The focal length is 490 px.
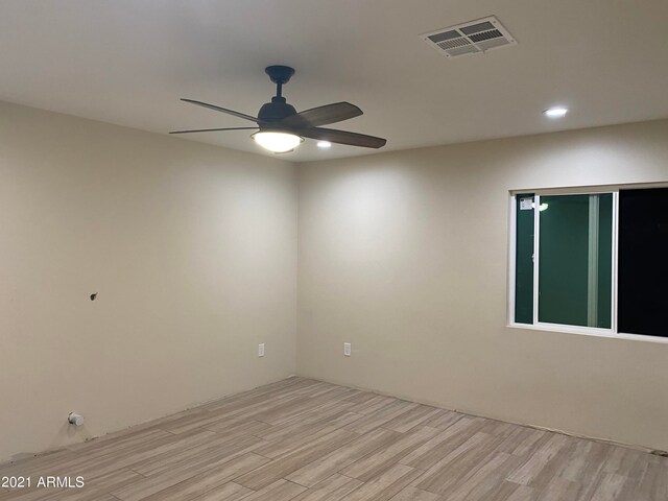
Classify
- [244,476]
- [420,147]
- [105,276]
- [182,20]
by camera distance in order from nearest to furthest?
[182,20] < [244,476] < [105,276] < [420,147]

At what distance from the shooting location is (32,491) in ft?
9.87

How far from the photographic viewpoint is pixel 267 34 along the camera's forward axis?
2.23 metres

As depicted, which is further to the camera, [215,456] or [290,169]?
[290,169]

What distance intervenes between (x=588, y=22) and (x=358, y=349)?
3.86 metres

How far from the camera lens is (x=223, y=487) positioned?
121 inches

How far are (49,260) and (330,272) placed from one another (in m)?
2.79

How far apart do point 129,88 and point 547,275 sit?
356 cm

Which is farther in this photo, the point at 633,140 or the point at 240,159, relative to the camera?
the point at 240,159

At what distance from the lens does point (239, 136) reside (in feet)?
14.0

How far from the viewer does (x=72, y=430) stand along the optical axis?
3719 millimetres

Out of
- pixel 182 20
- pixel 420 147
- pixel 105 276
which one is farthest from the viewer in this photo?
pixel 420 147

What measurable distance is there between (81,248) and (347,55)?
2566 millimetres

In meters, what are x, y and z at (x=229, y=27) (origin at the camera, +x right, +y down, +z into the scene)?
(-0.46, -0.98, 2.16)

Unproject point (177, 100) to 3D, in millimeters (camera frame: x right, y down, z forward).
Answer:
(-1034, -993, 3256)

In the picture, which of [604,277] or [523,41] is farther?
[604,277]

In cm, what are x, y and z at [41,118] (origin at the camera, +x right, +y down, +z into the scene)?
(-209, -94, 350)

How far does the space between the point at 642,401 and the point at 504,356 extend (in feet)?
3.45

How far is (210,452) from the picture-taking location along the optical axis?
142 inches

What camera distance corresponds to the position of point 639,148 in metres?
3.71

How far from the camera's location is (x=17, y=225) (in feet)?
11.2

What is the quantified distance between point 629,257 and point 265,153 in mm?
3504

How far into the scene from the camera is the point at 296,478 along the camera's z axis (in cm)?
321
